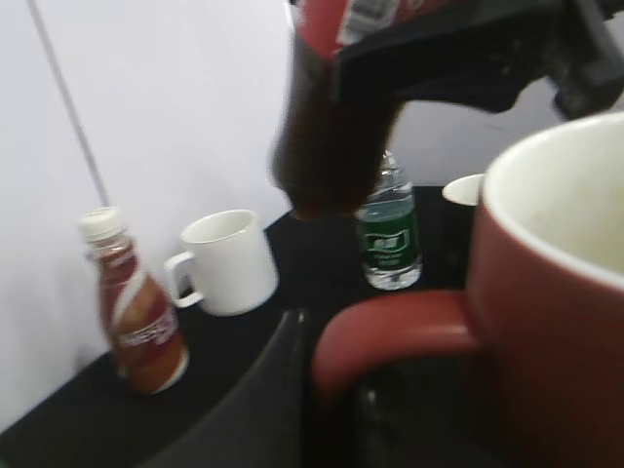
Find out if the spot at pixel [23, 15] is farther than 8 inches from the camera yes
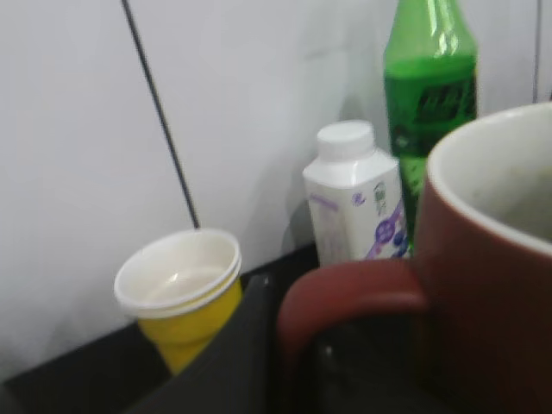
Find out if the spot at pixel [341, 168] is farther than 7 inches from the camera yes
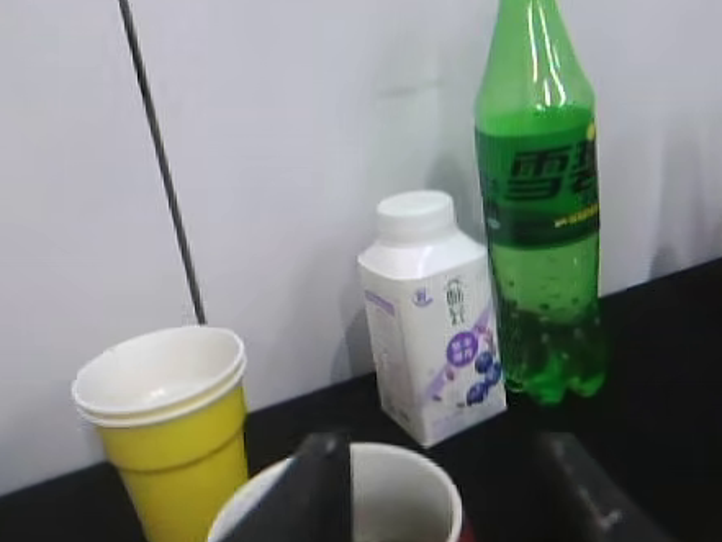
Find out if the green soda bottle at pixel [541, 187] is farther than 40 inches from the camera no
